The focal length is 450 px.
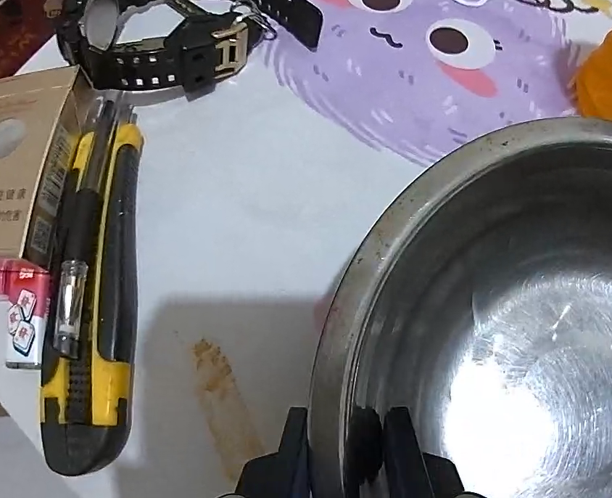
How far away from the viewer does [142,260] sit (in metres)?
0.173

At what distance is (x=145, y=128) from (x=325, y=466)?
0.163 metres

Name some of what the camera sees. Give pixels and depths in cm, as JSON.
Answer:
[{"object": "carton", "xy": [0, 174], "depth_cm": 15.3}, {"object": "steel bowl", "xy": [565, 347], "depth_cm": 14.6}, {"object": "yellow utility knife", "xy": [94, 304], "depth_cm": 15.3}, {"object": "watch", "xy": [159, 21], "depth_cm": 21.3}]

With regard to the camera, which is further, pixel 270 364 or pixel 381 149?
pixel 381 149

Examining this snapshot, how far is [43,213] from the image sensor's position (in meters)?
0.156

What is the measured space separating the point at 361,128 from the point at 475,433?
0.425ft

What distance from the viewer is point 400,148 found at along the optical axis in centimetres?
18.2

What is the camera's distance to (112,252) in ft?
0.527

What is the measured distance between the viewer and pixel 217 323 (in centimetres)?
16.4

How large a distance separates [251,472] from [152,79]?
165 mm

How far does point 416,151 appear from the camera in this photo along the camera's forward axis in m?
0.181

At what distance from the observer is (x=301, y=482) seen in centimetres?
9.1

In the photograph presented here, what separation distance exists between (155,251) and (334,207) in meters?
0.074

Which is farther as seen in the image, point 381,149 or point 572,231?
point 381,149

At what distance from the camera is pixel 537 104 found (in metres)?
0.188

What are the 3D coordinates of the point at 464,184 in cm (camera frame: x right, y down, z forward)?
(4.2, -1.8, 11.5)

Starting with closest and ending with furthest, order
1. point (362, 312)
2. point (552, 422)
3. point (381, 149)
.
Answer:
point (362, 312), point (552, 422), point (381, 149)

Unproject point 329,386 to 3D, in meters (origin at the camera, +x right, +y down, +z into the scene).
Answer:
(0.005, 0.033, 0.104)
